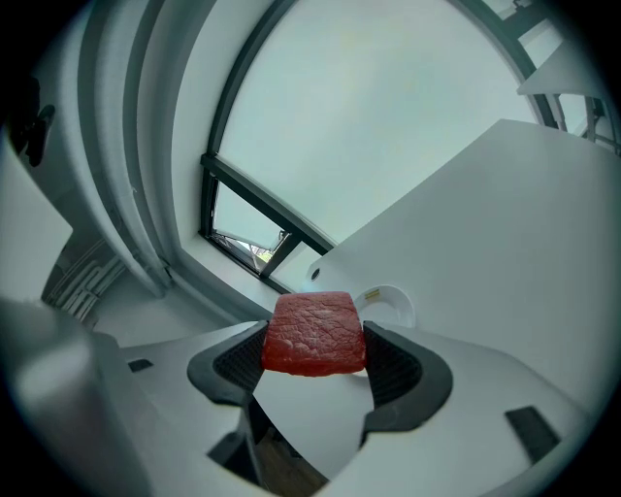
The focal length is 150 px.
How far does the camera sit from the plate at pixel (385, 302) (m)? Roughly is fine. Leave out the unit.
0.22
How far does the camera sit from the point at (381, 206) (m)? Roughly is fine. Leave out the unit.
0.75
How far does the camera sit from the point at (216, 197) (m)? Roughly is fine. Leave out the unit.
1.05
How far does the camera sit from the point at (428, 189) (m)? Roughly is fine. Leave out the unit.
0.29
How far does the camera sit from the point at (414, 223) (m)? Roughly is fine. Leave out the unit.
0.27
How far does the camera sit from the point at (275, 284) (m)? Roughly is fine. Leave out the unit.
1.62
